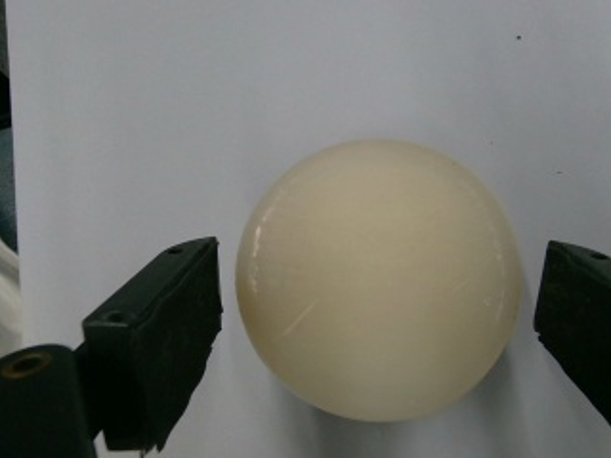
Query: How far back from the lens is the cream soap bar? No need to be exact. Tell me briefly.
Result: Looks like 9 centimeters.
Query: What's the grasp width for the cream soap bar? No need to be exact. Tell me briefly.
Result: About 6 centimeters.
